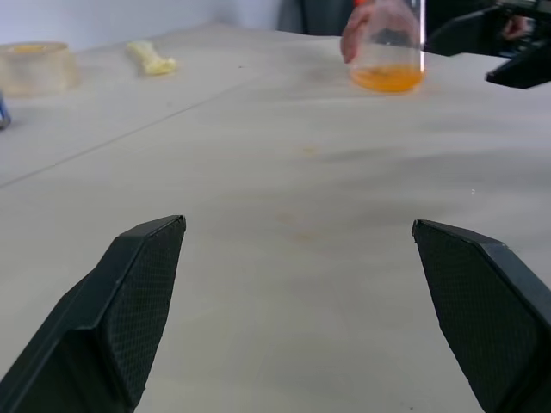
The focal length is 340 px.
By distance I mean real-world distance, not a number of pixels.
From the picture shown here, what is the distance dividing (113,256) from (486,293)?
0.078 meters

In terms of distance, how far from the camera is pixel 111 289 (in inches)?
2.43

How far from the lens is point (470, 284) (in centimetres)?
7.5

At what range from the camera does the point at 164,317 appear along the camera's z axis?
0.082 meters

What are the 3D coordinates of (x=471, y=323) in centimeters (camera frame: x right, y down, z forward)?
(4.3, 2.6, 7.4)

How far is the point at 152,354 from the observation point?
0.245 ft

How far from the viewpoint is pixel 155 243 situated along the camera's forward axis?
3.10 inches

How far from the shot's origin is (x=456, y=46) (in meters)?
0.276

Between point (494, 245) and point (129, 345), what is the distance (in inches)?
3.12

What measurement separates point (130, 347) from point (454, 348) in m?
0.072

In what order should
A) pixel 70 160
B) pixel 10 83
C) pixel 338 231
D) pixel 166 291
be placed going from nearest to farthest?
pixel 166 291, pixel 338 231, pixel 70 160, pixel 10 83

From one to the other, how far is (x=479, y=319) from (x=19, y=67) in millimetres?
535

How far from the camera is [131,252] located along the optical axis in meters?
0.070

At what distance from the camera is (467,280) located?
76 mm

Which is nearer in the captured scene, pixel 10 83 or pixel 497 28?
pixel 497 28

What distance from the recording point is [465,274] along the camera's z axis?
7.7 cm

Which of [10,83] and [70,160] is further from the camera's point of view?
[10,83]

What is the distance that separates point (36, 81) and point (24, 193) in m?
0.262

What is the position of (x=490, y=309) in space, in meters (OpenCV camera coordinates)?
(0.043, 0.021, 0.068)

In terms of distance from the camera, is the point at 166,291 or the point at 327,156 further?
the point at 327,156

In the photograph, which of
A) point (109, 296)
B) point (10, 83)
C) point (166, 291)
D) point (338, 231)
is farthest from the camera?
point (10, 83)

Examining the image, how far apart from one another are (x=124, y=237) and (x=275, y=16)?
112.8cm

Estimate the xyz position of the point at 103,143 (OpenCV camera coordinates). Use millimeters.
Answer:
(-162, -60, 316)
